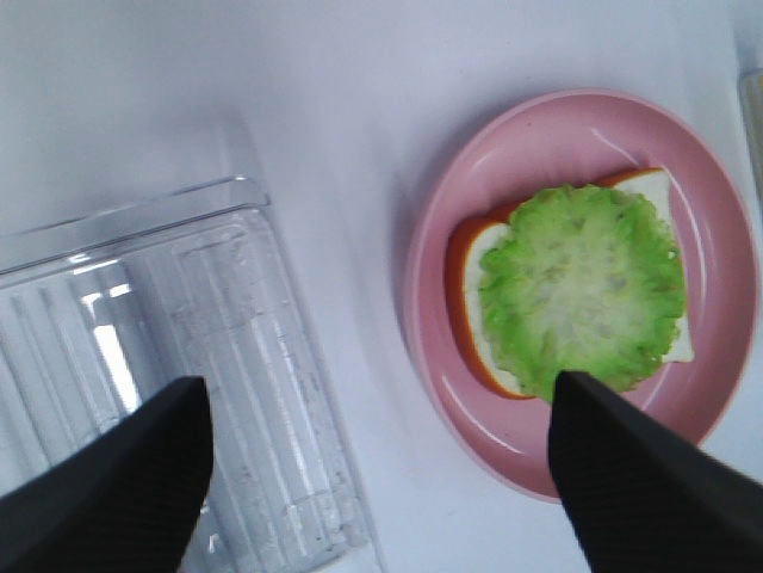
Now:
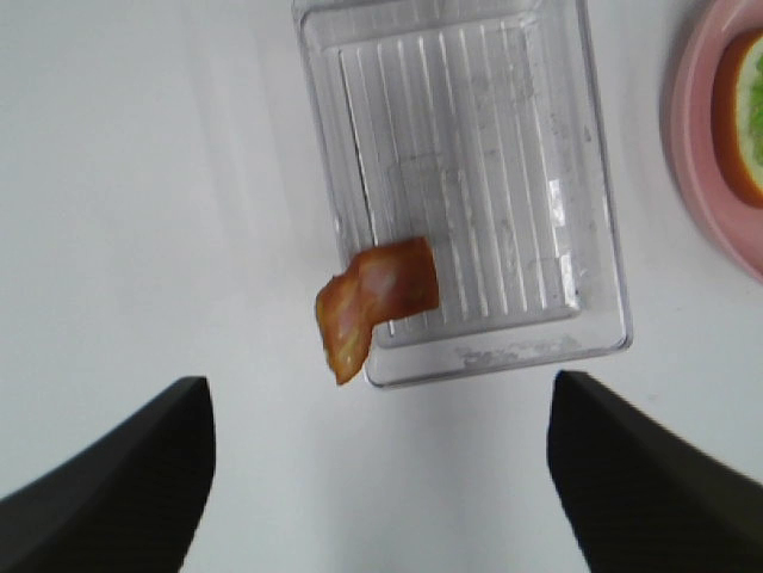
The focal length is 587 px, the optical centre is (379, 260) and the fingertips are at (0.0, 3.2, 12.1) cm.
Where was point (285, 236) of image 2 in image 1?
out of view
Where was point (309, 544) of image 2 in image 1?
out of view
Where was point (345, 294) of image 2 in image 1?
out of view
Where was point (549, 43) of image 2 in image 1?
[261, 255]
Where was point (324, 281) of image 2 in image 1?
out of view
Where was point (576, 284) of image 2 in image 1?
[340, 518]
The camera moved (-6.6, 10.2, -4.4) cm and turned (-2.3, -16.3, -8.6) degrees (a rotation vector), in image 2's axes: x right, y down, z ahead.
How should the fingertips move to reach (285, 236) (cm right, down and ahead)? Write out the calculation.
Same point in image 1: out of view, so can't triangulate
Depth by eye ≈ 32.7 cm
Right of the camera = (x - centre x) × depth / focal length = (285 - 379) × 32.7 / 587 = -5.2 cm
Down from the camera = (y - centre y) × depth / focal length = (236 - 260) × 32.7 / 587 = -1.3 cm
Offset = (right, down, depth) - fingertips = (-5.2, -1.3, 32.7) - (0.0, 3.2, 12.1) = (-5.2, -4.5, 20.6) cm
Between the fingers? no
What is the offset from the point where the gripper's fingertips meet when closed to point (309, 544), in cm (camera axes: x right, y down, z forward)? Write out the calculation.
Same point in image 1: out of view, so can't triangulate
Depth by eye ≈ 34.6 cm
Right of the camera = (x - centre x) × depth / focal length = (309 - 379) × 34.6 / 587 = -4.1 cm
Down from the camera = (y - centre y) × depth / focal length = (544 - 260) × 34.6 / 587 = 16.7 cm
Offset = (right, down, depth) - fingertips = (-4.1, 16.7, 34.6) - (0.0, 3.2, 12.1) = (-4.1, 13.5, 22.5) cm
Between the fingers? no
